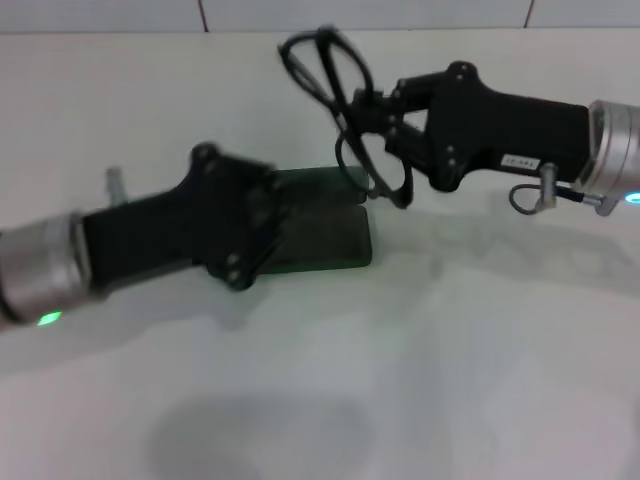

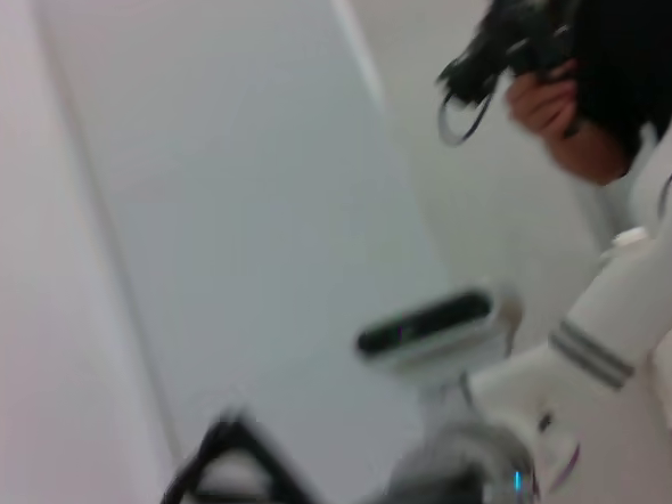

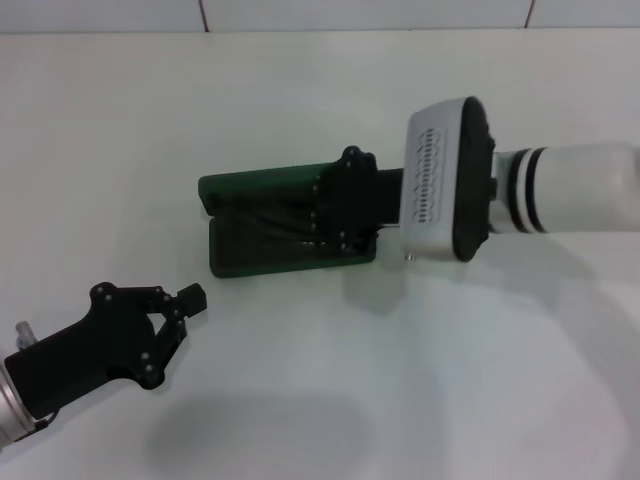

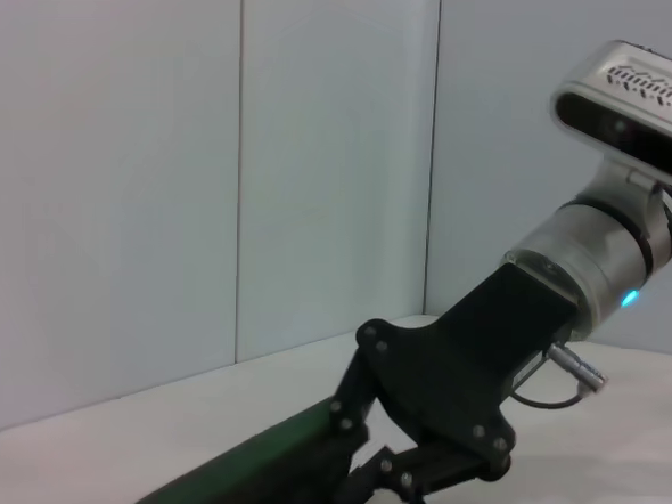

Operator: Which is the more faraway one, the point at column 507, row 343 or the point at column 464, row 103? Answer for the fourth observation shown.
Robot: point at column 464, row 103
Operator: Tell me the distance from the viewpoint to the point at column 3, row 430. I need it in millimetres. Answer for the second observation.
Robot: 588
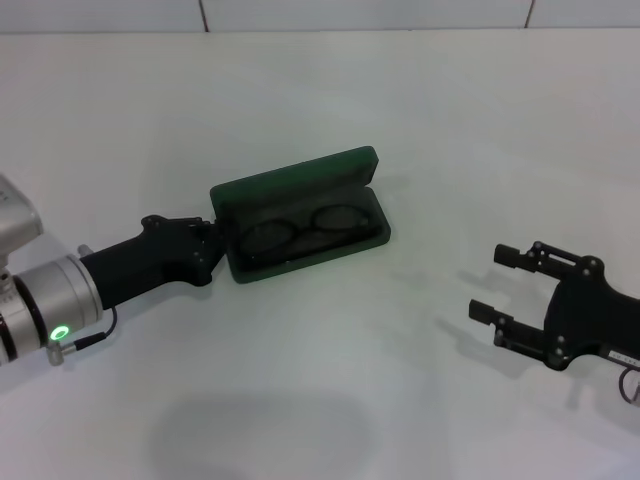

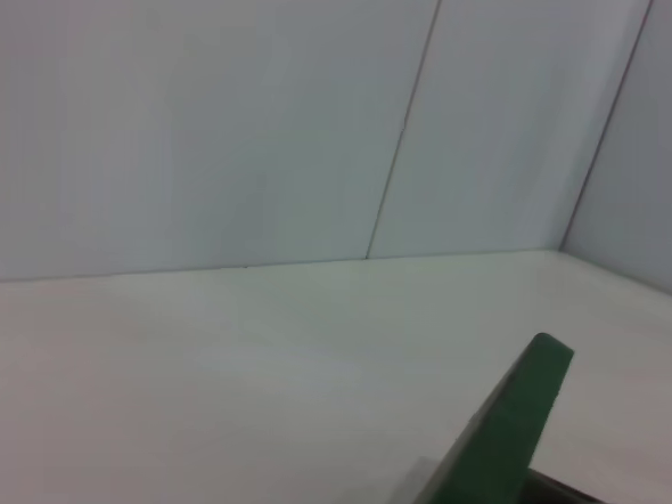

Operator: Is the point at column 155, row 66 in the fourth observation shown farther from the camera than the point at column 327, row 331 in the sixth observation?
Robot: Yes.
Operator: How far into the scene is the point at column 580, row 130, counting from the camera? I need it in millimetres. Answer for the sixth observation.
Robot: 804
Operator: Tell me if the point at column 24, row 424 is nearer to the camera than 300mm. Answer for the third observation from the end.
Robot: No.
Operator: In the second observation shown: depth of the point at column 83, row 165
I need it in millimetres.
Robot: 865
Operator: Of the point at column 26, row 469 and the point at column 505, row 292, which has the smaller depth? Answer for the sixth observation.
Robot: point at column 26, row 469
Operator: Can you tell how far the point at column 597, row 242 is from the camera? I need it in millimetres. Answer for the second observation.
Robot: 1756
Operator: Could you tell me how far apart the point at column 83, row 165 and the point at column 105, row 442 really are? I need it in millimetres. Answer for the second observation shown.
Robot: 347
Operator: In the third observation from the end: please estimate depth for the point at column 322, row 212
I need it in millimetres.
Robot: 774
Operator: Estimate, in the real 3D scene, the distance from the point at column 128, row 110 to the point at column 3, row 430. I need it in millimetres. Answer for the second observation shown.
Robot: 445
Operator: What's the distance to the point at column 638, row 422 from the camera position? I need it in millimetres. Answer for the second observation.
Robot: 1732
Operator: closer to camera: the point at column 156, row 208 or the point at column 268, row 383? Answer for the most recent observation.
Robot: point at column 268, row 383
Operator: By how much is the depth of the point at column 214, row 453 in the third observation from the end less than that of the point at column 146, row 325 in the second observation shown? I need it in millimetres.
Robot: 392
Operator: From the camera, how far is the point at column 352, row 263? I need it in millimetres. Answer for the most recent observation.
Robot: 589
